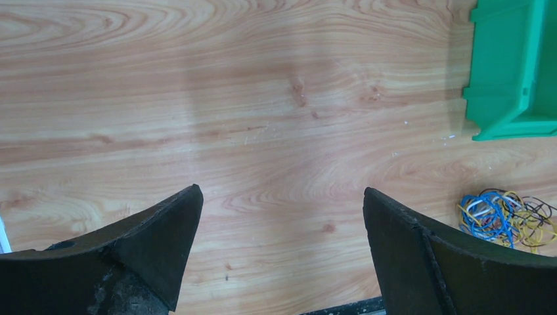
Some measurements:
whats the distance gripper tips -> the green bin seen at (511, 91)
About 11.4 in
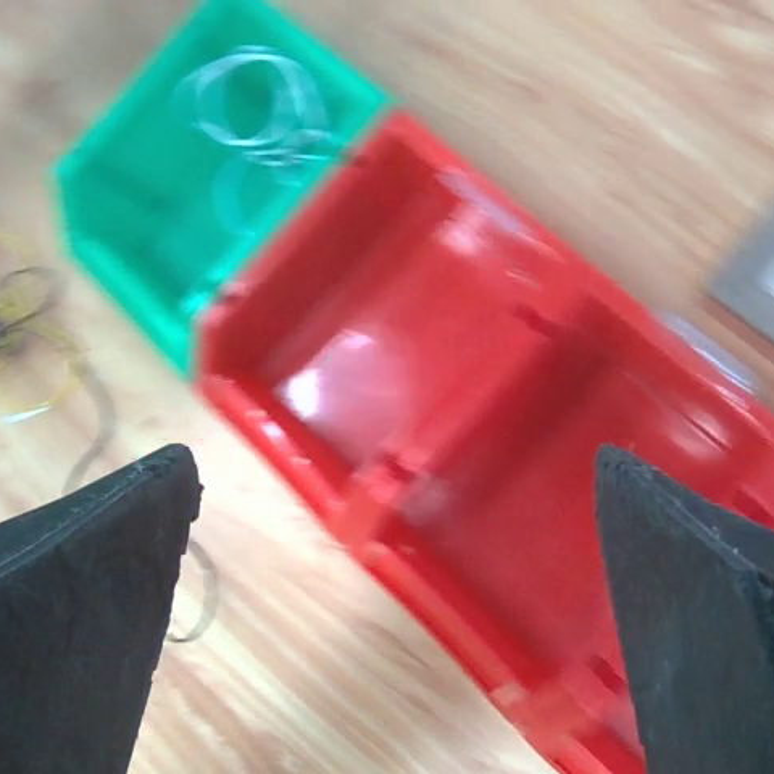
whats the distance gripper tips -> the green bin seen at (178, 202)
About 13.2 in
